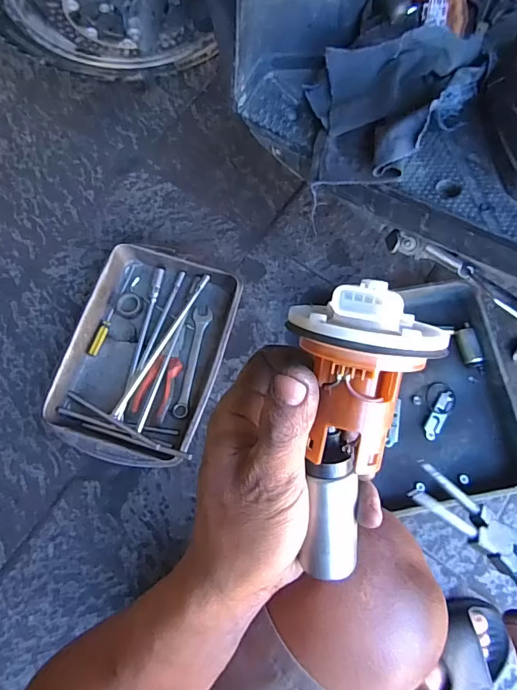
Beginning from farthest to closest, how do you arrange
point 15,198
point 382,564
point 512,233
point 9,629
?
point 15,198
point 9,629
point 512,233
point 382,564

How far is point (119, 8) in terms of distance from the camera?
2.275 feet

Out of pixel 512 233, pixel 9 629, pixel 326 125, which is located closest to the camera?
pixel 512 233

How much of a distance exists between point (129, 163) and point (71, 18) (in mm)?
239

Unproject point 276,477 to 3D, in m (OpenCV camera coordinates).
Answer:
(0.008, 0.059, 0.196)

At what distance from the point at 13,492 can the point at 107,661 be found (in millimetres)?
551

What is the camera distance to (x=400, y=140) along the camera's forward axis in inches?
18.67

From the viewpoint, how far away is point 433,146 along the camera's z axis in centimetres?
51.6

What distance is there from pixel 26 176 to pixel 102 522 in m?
0.67

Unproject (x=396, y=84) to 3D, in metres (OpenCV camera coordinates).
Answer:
(0.157, -0.296, 0.499)

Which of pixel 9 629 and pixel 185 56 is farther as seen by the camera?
pixel 185 56

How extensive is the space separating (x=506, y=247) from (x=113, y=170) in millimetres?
721

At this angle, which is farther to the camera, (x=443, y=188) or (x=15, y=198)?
(x=15, y=198)

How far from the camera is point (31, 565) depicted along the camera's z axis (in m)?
0.68

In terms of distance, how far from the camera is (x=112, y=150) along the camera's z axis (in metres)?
0.88

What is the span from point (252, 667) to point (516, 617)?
15.9cm

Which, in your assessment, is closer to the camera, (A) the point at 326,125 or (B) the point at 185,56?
(A) the point at 326,125

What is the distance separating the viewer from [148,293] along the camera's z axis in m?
0.79

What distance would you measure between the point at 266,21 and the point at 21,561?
82.8cm

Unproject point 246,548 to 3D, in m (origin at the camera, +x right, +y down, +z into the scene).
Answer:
(-0.006, 0.093, 0.201)

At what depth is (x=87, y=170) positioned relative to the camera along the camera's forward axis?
0.86 meters

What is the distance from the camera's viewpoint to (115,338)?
768 millimetres

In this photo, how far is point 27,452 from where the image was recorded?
2.376 feet
